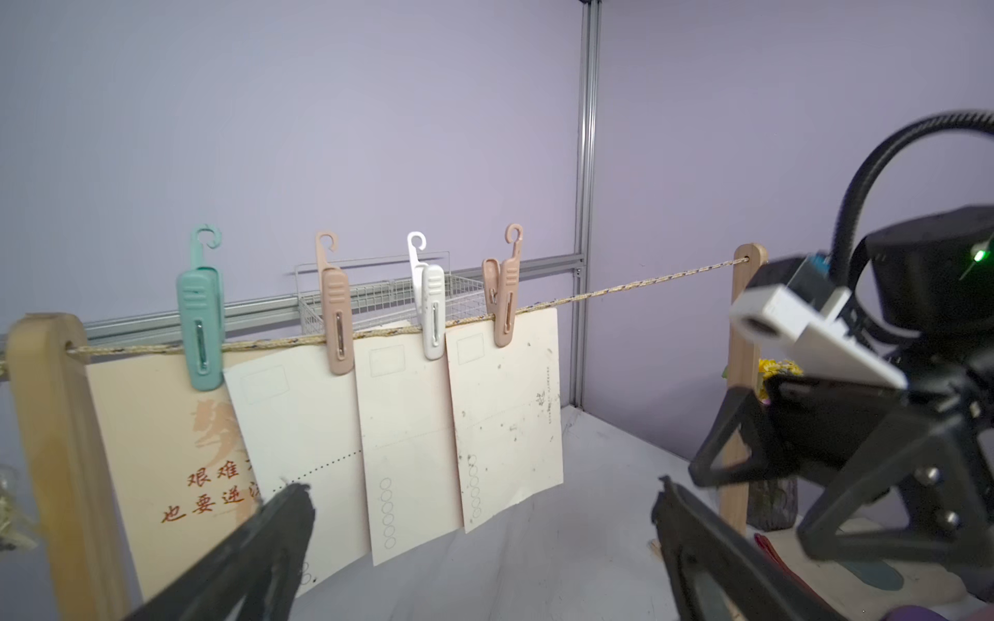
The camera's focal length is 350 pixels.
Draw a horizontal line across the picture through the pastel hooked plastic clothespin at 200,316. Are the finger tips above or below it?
Below.
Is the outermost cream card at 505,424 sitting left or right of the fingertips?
Right.
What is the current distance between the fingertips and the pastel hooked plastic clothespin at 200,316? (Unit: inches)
About 6.0in.
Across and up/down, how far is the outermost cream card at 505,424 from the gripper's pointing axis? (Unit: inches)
Right: 0.5in and down: 3.9in.
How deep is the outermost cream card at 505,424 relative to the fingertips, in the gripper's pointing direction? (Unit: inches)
About 5.1in.
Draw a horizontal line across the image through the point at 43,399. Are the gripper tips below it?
Yes.
